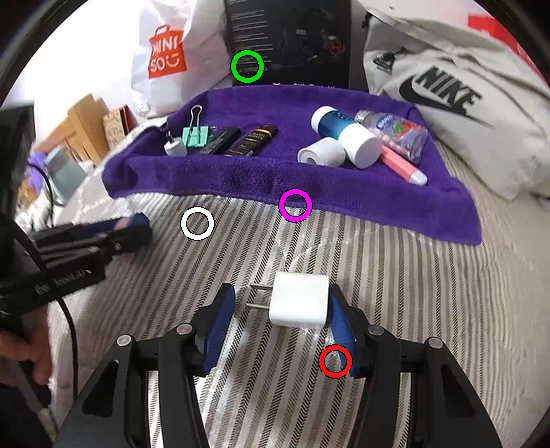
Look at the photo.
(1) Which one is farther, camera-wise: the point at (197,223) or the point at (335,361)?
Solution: point at (197,223)
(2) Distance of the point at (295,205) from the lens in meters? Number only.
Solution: 0.162
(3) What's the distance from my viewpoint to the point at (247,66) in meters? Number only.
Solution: 0.291
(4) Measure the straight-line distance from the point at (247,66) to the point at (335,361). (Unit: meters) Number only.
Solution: 0.428
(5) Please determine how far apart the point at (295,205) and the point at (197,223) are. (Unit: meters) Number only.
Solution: 0.081
